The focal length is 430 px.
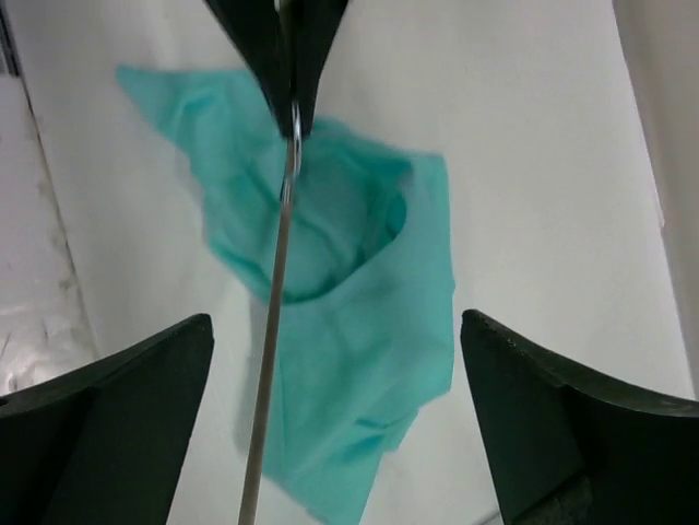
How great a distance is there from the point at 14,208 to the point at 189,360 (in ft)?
0.977

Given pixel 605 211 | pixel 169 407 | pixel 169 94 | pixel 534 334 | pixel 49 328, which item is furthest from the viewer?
pixel 605 211

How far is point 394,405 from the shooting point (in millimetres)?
371

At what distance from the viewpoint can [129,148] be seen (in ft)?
1.174

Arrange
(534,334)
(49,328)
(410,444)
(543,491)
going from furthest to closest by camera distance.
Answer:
(534,334) > (410,444) > (49,328) > (543,491)

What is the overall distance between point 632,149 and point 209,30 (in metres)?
0.556

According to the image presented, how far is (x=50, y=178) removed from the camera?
336mm

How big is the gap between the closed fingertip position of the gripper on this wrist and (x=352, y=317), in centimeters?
20.2

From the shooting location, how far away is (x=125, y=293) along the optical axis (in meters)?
0.352

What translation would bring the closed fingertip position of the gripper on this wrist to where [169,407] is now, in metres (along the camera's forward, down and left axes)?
(-0.036, 0.018, 0.043)

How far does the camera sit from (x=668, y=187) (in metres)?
0.607

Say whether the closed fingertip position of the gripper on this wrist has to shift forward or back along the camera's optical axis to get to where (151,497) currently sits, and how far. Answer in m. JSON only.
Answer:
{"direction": "back", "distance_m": 0.046}

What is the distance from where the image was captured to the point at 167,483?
112 mm

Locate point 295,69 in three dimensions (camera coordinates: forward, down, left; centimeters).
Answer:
(17.3, -7.9, 2.3)

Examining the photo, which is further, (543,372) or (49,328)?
(49,328)

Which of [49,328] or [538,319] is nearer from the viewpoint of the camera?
[49,328]

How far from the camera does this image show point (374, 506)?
1.382 ft

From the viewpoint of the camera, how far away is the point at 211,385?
37.3 centimetres

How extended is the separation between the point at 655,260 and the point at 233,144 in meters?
0.581

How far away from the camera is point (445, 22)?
48.1cm

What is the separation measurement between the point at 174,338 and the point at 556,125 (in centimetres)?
55.2

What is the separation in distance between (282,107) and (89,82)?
0.258 meters

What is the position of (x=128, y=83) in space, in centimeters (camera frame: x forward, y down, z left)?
(35.9, -15.3, 18.8)

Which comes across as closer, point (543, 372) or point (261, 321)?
point (543, 372)

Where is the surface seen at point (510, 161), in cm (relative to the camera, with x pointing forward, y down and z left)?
(50.5, -12.2, -18.7)

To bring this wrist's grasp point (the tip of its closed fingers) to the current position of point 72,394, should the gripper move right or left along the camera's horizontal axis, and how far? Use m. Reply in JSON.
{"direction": "left", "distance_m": 0.047}

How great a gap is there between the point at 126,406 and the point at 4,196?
0.327 metres
